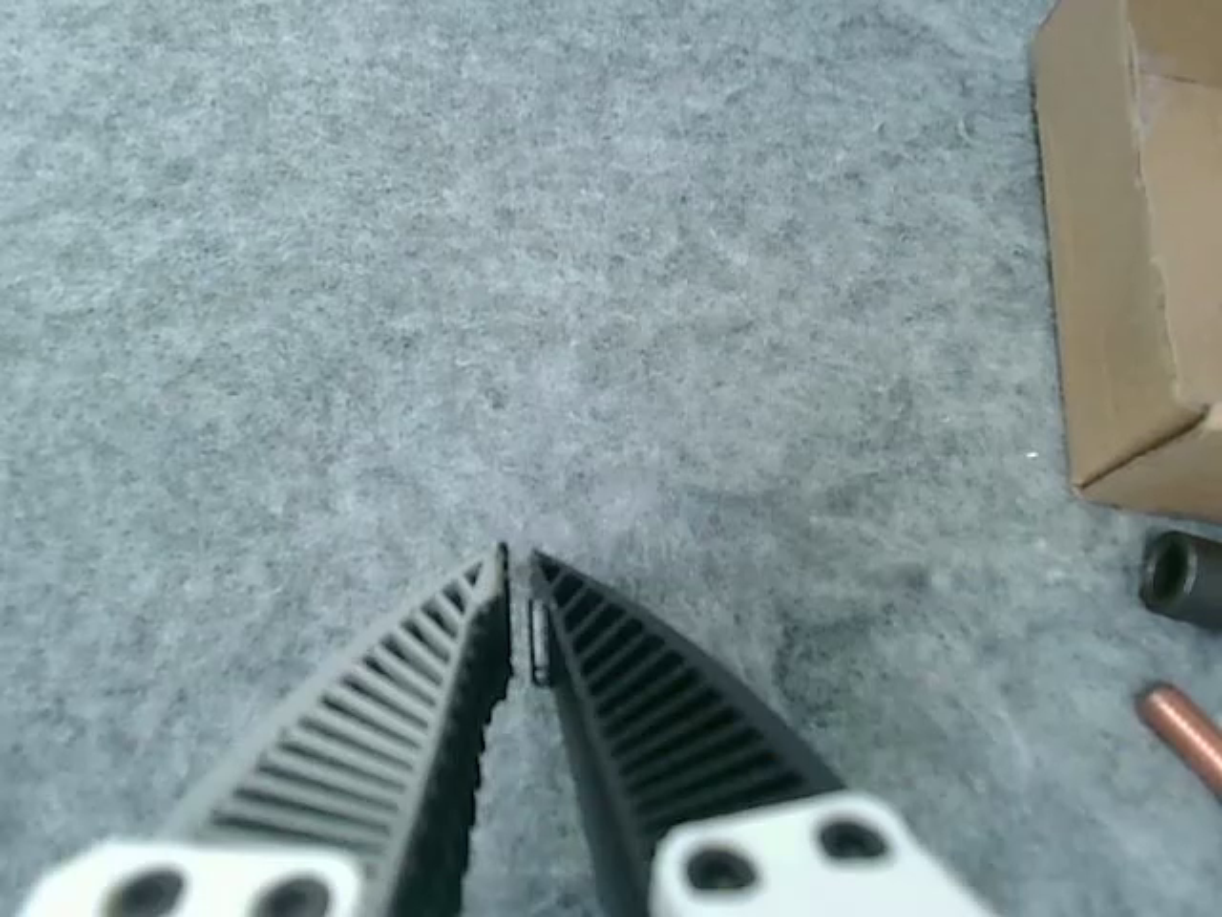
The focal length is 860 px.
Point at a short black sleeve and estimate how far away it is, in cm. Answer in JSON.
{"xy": [1184, 575], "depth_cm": 17.1}
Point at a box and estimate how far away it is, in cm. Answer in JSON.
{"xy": [1127, 251], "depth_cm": 18.4}
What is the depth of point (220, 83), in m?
0.225
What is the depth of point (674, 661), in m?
0.103
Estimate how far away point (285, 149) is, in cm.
21.6
